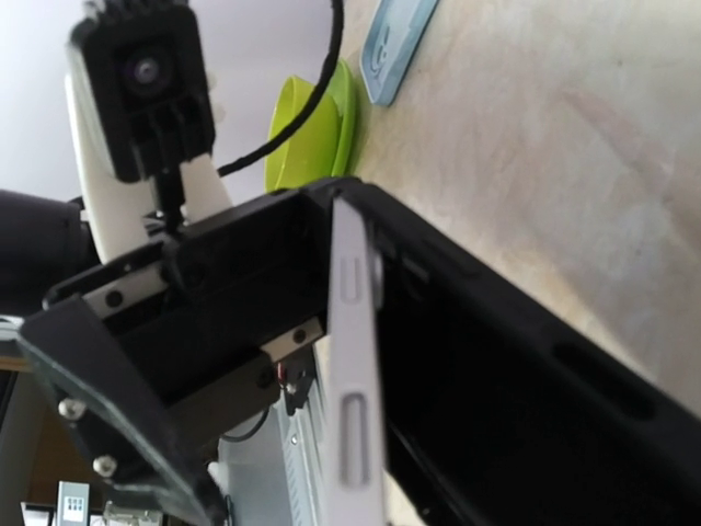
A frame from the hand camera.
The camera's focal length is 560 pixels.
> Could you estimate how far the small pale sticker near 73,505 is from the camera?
3296 mm.
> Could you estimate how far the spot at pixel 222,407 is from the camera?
182 mm.
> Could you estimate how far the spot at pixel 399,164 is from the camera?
368 mm.
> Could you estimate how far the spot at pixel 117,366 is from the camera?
126 mm.
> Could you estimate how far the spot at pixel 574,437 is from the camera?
75 mm.
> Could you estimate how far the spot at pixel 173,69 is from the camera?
149 mm.
